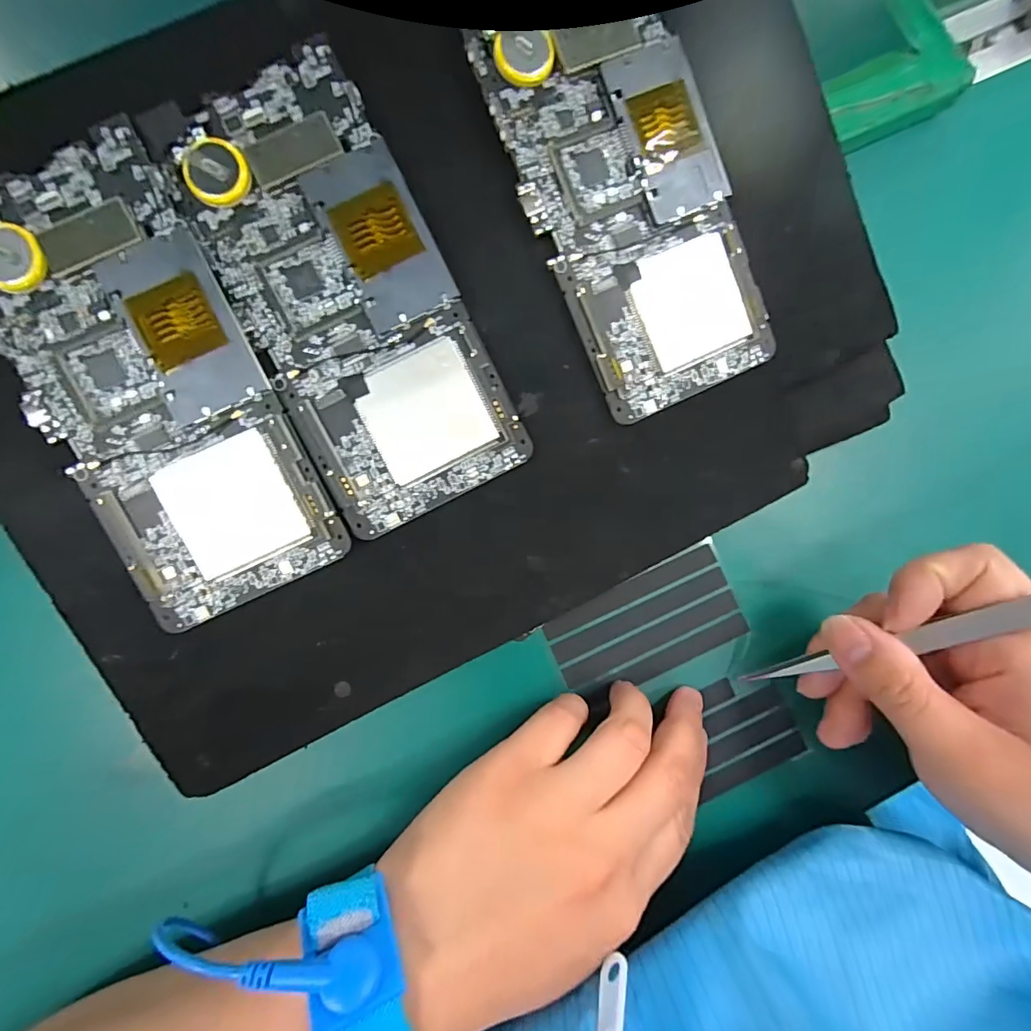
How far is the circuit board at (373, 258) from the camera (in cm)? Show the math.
Edge pixels: (237, 90), (445, 503)
Real size ≈ 16.0 cm
Size in the image = √((445 - 237)² + (503 - 90)²) = 462 px
Focal length ≈ 480 px
Distance from the camera = focal length × real size / size in the image = 480 × 16.0 / 462 = 16.6 cm
